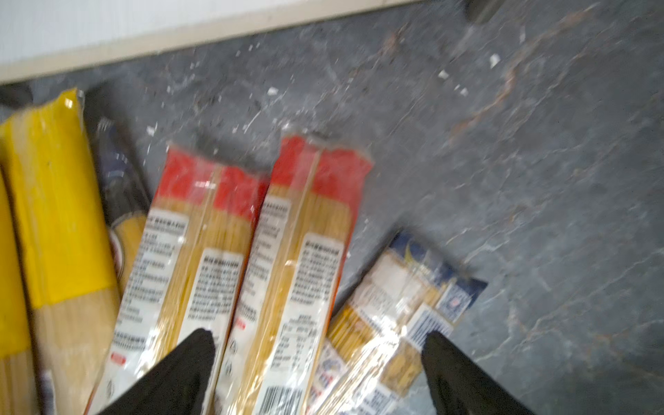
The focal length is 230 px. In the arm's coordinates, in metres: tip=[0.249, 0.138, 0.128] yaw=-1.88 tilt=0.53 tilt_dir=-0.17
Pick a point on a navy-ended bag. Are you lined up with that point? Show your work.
Navy-ended bag: pixel (405, 305)
Going straight down, the gripper lands at: (324, 283)
Offset right in the image ≈ 0.063 m
Offset up in the image ≈ -0.017 m
Image right, in the arm's axes = (cos(yaw), sin(yaw)) = (cos(-1.88), sin(-1.88)) = (-0.304, -0.953)
Image up, in the arm's axes = (-sin(yaw), cos(yaw)) = (0.953, -0.304)
Move = offset right × image right + offset up × image up = 0.063 × (-0.304, -0.953) + (-0.017) × (0.953, -0.304) = (-0.035, -0.055) m
Goal = tip + move = (0.249, 0.138) + (-0.035, -0.055) = (0.214, 0.083) m
Distance to move = √((-0.035)² + (-0.055)²) = 0.065 m
Lined up (within 0.02 m)? 0.065 ≥ 0.02, so no
